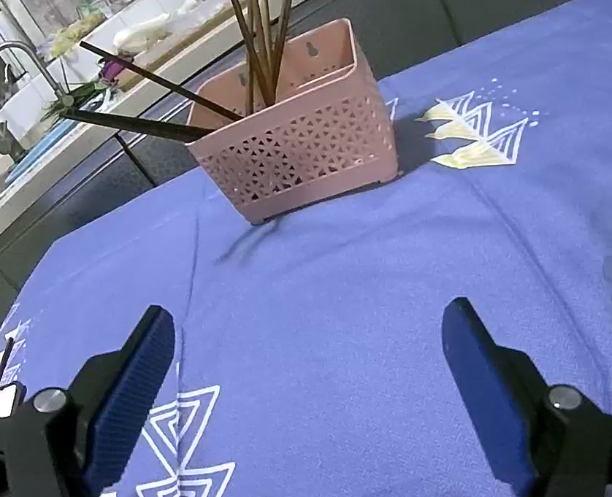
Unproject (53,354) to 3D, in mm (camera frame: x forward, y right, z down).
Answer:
(441, -282, 126)

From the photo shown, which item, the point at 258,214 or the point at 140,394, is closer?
the point at 140,394

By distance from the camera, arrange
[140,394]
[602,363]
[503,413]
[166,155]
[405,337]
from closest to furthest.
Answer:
[503,413]
[140,394]
[602,363]
[405,337]
[166,155]

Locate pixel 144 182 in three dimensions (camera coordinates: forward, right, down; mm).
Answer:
(806, -304, -121)

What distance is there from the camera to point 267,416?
275 mm

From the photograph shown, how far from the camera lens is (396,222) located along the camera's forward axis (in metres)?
0.335

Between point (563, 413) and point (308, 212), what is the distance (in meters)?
0.337

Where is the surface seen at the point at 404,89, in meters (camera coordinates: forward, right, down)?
(0.475, 0.112, -0.177)

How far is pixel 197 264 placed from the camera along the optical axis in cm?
42.3

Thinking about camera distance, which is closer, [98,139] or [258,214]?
[258,214]

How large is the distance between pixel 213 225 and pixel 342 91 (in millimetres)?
207

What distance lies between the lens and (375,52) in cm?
86.6

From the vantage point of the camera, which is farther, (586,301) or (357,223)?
(357,223)

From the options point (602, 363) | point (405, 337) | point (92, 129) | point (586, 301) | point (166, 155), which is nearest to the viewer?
point (602, 363)

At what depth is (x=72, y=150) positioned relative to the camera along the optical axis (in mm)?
725

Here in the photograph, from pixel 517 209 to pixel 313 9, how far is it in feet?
2.198

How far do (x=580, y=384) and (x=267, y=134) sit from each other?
0.283 metres

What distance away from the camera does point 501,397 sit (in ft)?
0.259

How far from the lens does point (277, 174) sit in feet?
1.244

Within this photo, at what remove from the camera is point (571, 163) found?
28.1cm

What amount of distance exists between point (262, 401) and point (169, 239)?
0.261 metres

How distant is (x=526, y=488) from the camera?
63 mm

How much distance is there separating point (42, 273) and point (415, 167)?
1.914 feet
